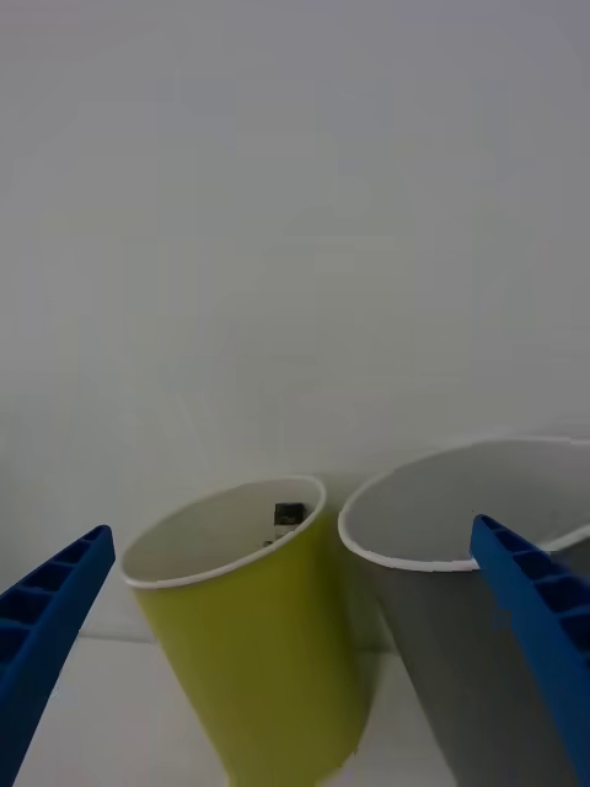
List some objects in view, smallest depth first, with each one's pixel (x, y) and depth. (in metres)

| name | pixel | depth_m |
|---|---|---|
| yellow-green cup | [258, 640] | 0.380 |
| gray cup | [408, 528] | 0.404 |
| small black object | [285, 513] | 0.463 |

